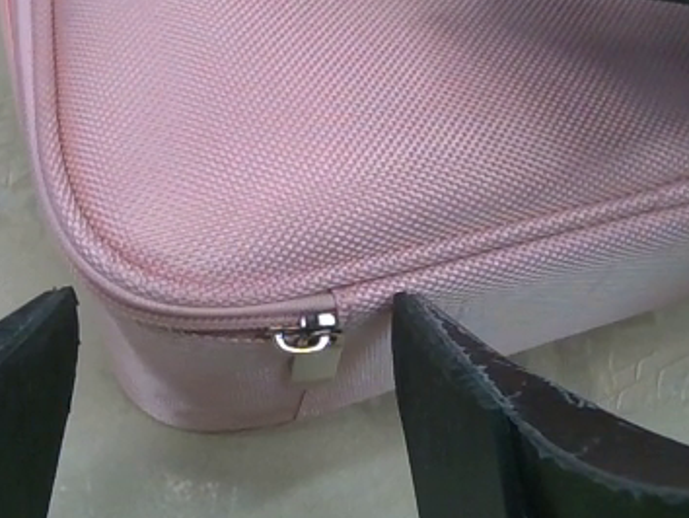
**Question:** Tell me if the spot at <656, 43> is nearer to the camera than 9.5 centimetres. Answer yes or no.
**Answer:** No

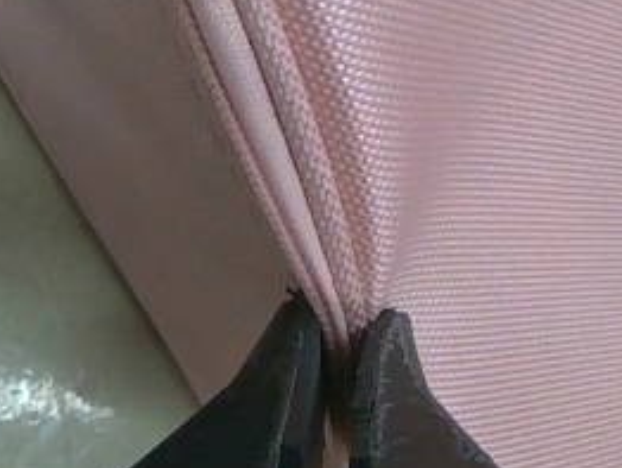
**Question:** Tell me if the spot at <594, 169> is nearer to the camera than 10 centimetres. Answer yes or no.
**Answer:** No

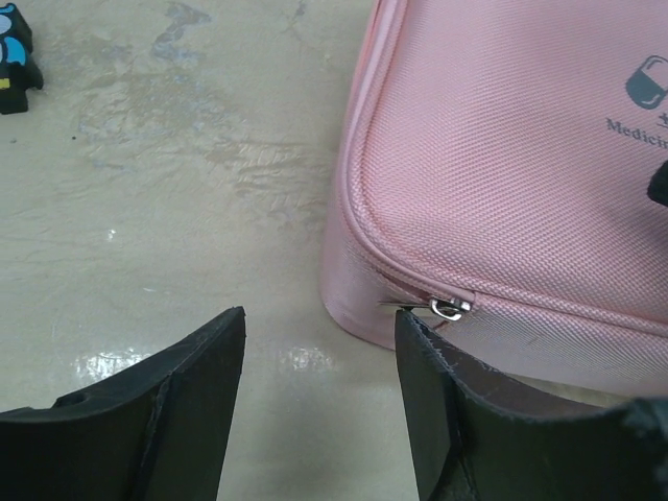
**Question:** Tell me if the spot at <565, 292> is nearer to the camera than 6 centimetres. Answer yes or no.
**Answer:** No

